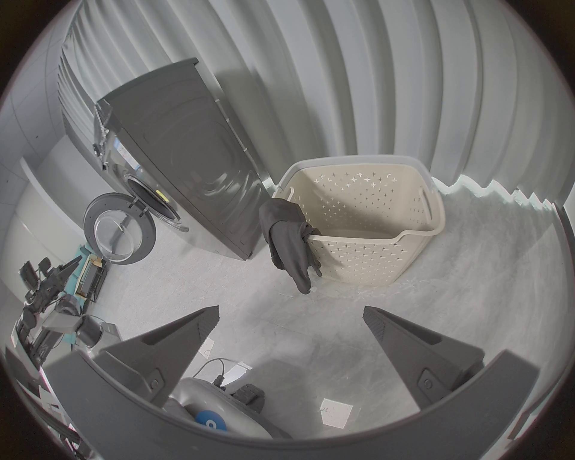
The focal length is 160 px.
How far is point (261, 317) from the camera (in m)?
0.57
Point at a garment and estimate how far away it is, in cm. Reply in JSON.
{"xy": [286, 230], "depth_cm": 31.9}
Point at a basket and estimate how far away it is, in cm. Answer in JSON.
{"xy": [376, 210], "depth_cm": 49.9}
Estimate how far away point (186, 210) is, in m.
0.46
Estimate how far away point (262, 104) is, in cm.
64.7
